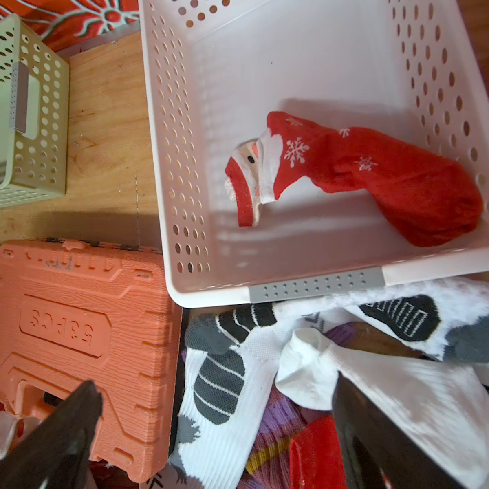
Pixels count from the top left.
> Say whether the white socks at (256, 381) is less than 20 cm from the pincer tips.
Yes.
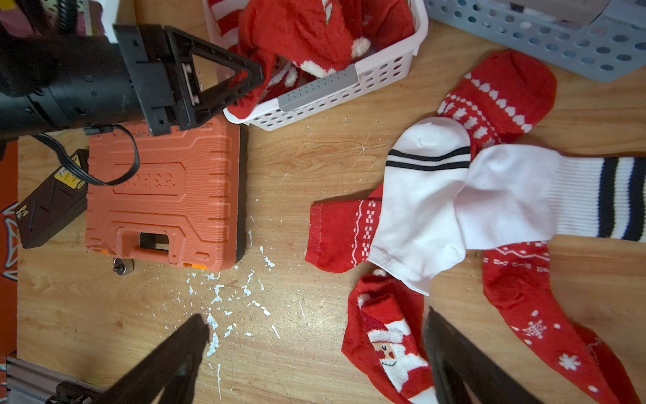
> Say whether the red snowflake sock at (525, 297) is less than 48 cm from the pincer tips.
Yes.
